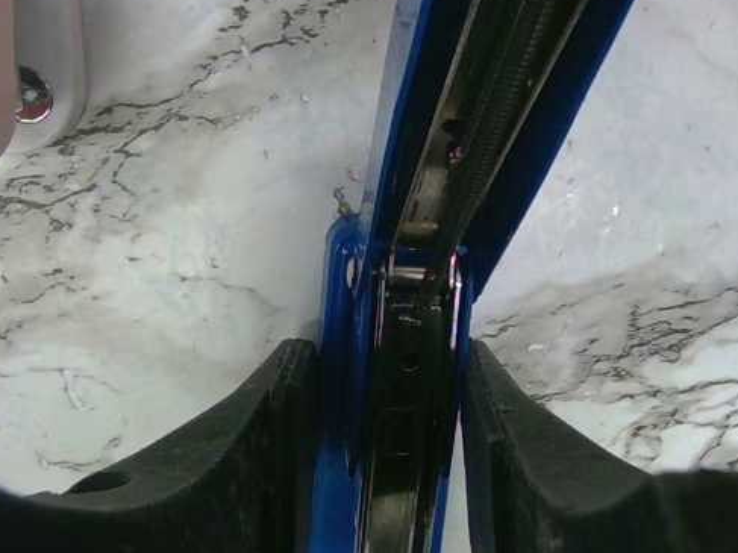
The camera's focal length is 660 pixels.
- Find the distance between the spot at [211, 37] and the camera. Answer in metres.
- Somewhere near 0.129 metres.
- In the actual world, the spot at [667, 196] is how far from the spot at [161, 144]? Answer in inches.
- It comes to 4.4 inches.
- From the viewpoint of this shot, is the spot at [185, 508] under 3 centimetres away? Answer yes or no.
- no
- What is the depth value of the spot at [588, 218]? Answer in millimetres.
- It's roughly 147 millimetres from the lens.
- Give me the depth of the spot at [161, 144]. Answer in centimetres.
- About 13.7 centimetres.
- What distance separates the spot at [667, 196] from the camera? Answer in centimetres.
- That's 14.6 centimetres.
